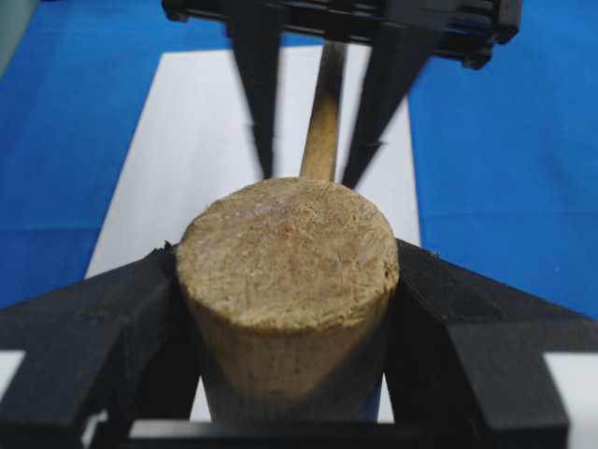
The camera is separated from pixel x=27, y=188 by 48.2 centimeters.
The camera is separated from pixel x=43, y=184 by 48.3 centimeters.
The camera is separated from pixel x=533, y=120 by 47.6 centimeters.
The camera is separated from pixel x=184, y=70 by 56.8 centimeters.
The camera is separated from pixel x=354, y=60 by 54.9 centimeters.
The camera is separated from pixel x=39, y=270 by 42.3 centimeters.
